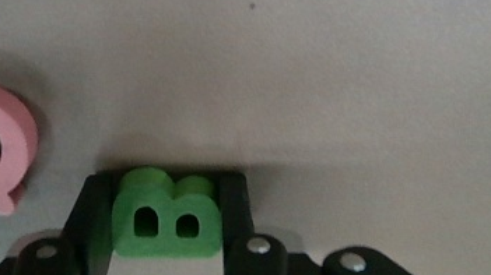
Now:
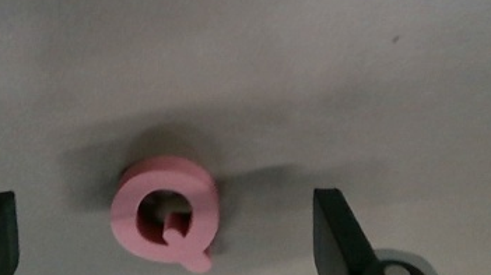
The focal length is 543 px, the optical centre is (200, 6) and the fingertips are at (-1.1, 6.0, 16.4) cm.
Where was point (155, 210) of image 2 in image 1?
out of view
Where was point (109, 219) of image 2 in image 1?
out of view
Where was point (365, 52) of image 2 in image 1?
[217, 13]
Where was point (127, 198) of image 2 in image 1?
out of view
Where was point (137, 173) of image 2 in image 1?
out of view
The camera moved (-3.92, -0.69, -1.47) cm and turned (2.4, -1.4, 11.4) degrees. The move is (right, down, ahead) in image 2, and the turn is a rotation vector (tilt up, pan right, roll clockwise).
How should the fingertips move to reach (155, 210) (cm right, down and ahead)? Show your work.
Match in image 1: out of view, so can't triangulate
Depth ≈ 17.0 cm
Right of the camera = (x - centre x) · depth / focal length = (155 - 200) · 17.0 / 543 = -1.4 cm
Down from the camera = (y - centre y) · depth / focal length = (210 - 6) · 17.0 / 543 = 6.4 cm
From the fingertips = (right, down, depth) - fingertips = (-1.4, 6.4, 17.0) - (-1.1, 6.0, 16.4) = (-0.3, 0.4, 0.6) cm
Would closing now pinch that exact spot? maybe
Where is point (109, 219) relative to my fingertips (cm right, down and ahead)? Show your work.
Match in image 1: out of view, so can't triangulate
Depth ≈ 16.2 cm
Right of the camera = (x - centre x) · depth / focal length = (109 - 200) · 16.2 / 543 = -2.7 cm
Down from the camera = (y - centre y) · depth / focal length = (219 - 6) · 16.2 / 543 = 6.4 cm
From the fingertips = (right, down, depth) - fingertips = (-2.7, 6.4, 16.2) - (-1.1, 6.0, 16.4) = (-1.6, 0.4, -0.2) cm
Would closing now pinch that exact spot? yes
